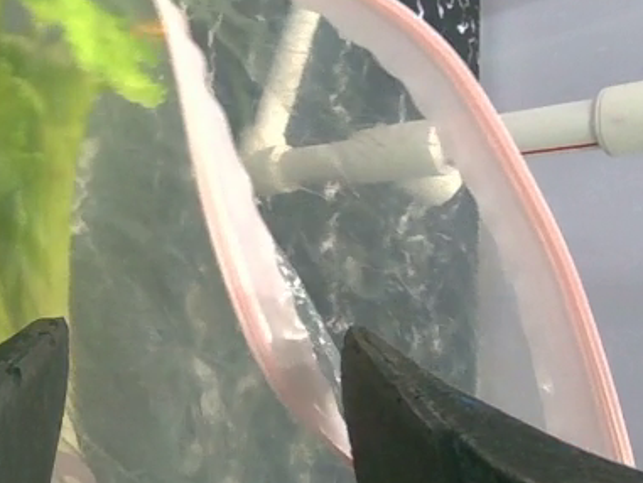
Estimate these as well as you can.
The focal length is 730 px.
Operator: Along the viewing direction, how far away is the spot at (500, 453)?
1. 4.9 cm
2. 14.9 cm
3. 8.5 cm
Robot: 3
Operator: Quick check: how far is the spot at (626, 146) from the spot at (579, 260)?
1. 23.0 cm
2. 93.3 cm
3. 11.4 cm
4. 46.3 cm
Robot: 4
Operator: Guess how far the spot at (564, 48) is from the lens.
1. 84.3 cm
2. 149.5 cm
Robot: 1
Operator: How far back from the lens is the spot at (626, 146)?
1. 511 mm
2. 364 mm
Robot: 2
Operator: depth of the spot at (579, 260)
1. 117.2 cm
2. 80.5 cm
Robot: 2
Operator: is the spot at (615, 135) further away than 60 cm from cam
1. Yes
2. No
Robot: 2
